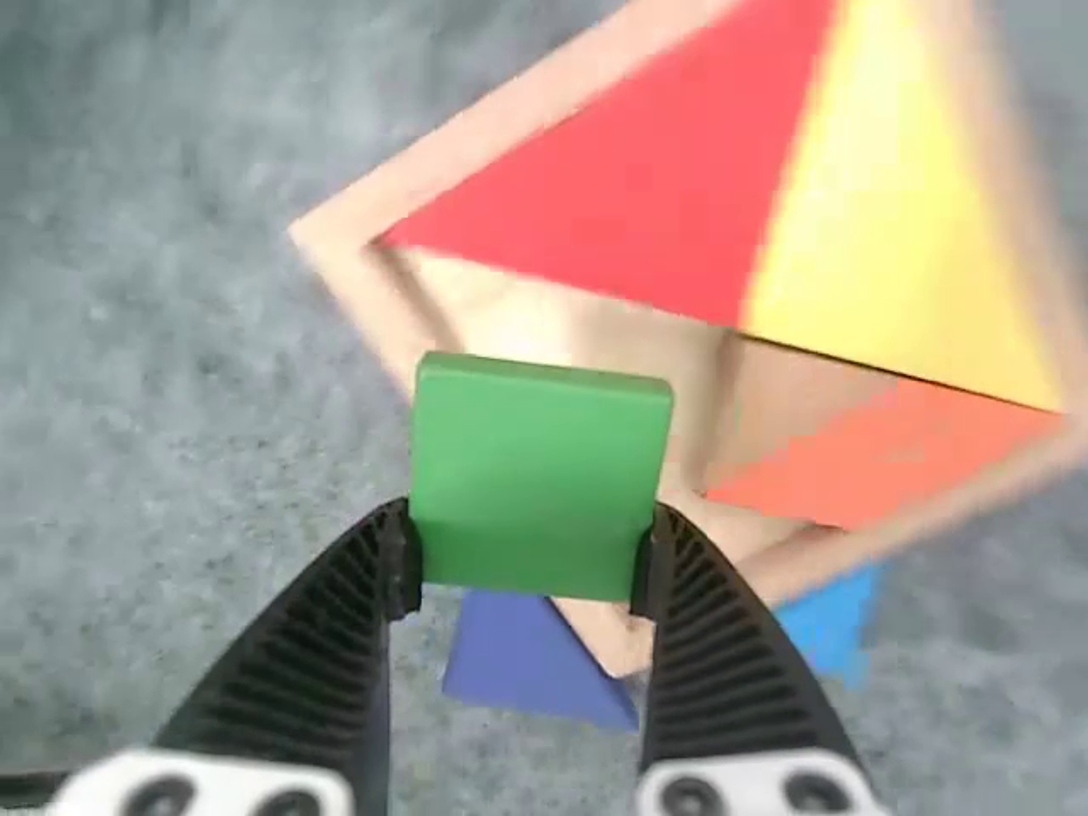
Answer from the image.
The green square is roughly 3.7cm across.
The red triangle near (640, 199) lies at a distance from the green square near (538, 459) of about 5.8cm.
